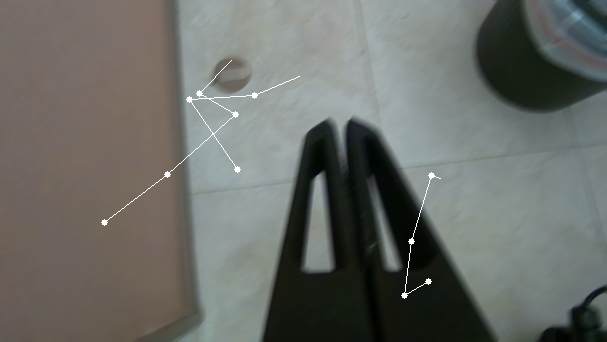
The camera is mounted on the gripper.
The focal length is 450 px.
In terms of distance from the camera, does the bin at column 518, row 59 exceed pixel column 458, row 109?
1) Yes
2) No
2) No
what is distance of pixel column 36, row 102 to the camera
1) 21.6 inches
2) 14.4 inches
2) 14.4 inches
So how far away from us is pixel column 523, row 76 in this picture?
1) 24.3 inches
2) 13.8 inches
1) 24.3 inches
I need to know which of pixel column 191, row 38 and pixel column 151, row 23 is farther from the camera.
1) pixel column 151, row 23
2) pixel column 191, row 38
2) pixel column 191, row 38
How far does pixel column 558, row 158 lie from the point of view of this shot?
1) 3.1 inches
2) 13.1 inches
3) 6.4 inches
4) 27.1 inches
4) 27.1 inches
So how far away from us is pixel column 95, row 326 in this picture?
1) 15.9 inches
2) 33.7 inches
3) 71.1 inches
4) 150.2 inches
1) 15.9 inches
